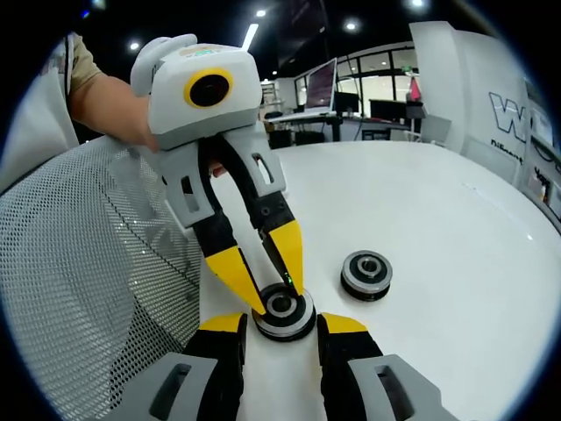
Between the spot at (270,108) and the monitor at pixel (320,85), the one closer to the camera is the monitor at pixel (320,85).
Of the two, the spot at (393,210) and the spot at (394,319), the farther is the spot at (393,210).
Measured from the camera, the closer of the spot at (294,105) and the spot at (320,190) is the spot at (320,190).
